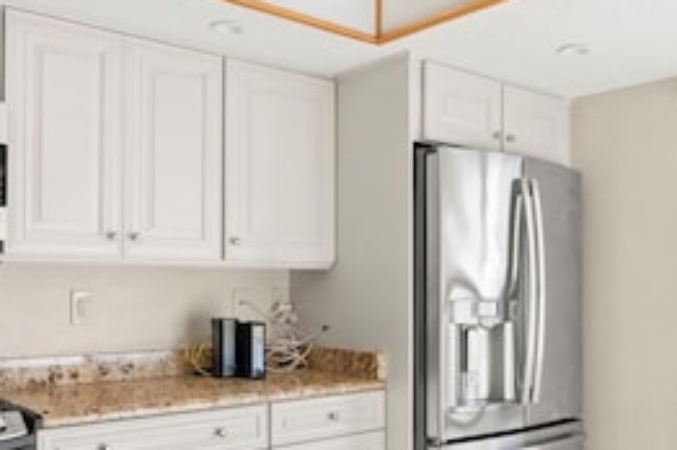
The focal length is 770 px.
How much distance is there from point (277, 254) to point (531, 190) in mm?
1104

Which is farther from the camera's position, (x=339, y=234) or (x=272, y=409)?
(x=339, y=234)

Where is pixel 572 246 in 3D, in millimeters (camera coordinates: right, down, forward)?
(1077, 109, 3483)

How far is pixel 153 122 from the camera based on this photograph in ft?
9.47

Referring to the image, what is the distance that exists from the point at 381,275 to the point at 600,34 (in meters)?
1.22

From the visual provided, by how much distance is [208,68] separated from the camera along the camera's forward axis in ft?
10.0

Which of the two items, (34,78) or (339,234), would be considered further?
(339,234)

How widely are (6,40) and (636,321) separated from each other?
2.78m

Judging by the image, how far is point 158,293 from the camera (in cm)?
320

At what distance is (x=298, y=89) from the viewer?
331 centimetres

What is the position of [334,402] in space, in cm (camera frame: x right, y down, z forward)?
(-1, 70, 294)

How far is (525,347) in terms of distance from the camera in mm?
3160

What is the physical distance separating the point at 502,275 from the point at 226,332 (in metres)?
1.16

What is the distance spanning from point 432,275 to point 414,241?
15 cm

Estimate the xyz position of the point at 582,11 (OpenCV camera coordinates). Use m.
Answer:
(0.82, -0.70, 2.61)

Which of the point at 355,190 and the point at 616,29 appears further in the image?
the point at 355,190

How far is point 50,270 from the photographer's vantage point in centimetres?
293

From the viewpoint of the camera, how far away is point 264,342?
3214 millimetres

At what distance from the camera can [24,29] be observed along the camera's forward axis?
8.59 ft

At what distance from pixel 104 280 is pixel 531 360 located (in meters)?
1.77

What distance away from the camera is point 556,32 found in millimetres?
2812
